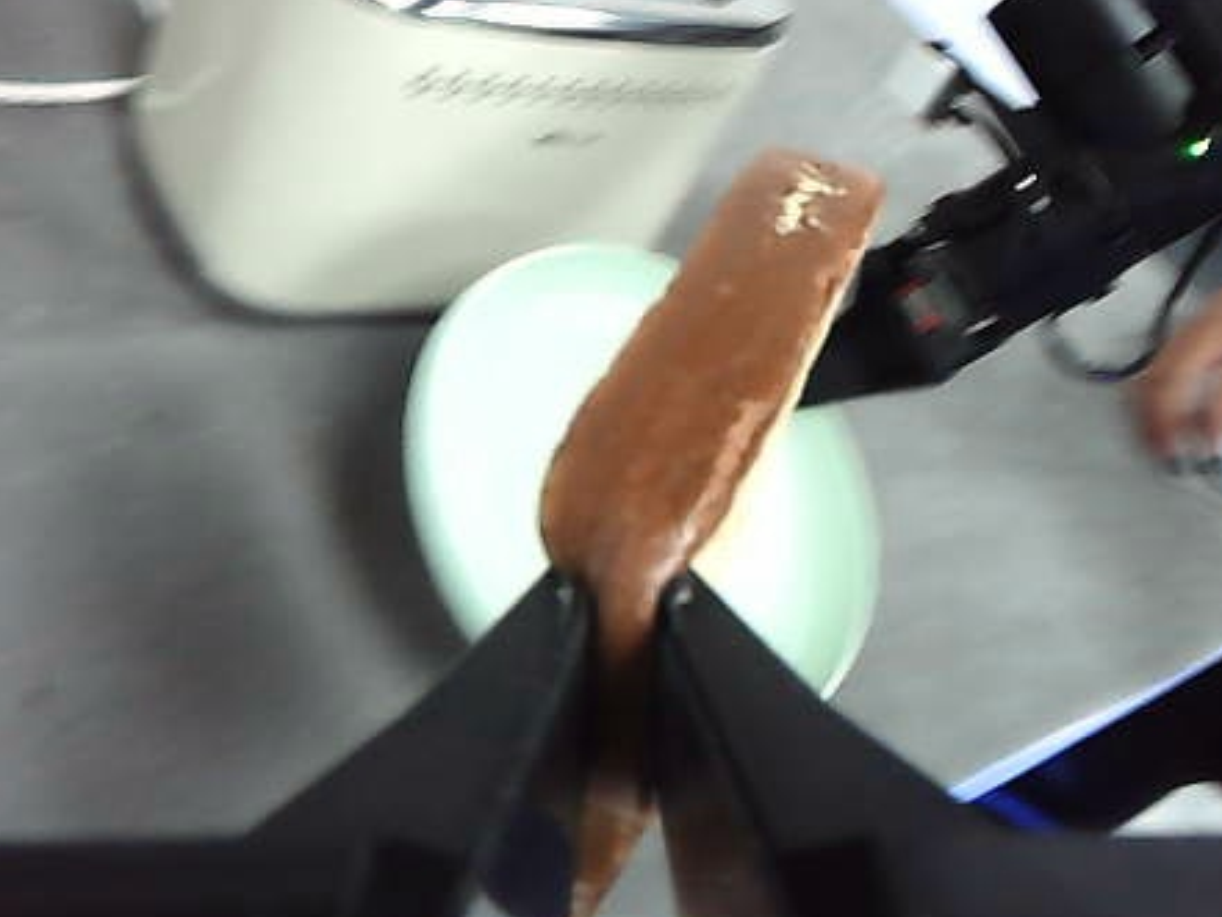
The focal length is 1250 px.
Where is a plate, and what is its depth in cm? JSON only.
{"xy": [527, 339], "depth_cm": 49.4}
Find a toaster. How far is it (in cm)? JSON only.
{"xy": [397, 95], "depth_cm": 46.5}
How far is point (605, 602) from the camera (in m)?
0.116
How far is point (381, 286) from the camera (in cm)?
54.4
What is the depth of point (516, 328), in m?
0.492
